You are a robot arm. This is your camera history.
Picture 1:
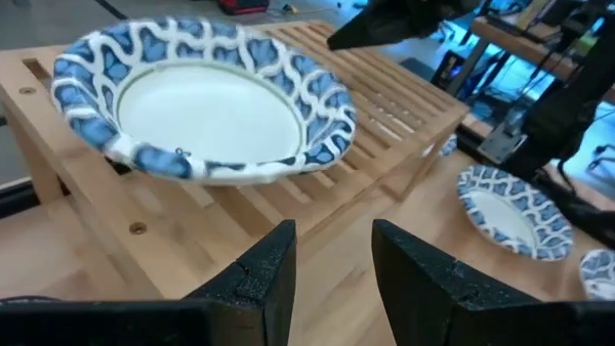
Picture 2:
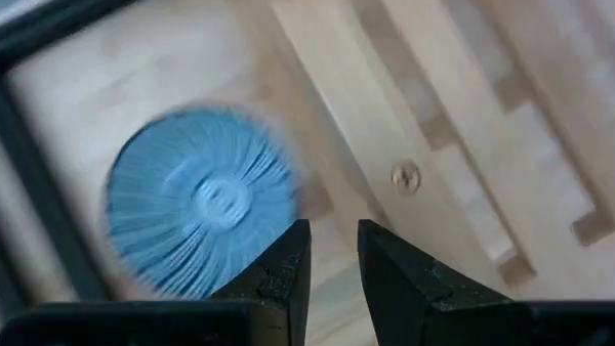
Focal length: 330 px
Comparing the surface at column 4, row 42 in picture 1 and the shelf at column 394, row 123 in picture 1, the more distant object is the surface at column 4, row 42 in picture 1.
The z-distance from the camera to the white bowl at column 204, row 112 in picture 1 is 258 millimeters.
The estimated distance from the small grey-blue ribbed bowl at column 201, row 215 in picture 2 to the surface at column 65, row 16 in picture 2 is 191 millimeters.
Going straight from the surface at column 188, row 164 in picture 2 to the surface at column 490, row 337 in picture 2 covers 246 millimeters.
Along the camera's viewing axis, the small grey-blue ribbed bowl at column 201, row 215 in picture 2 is 254 millimeters out.
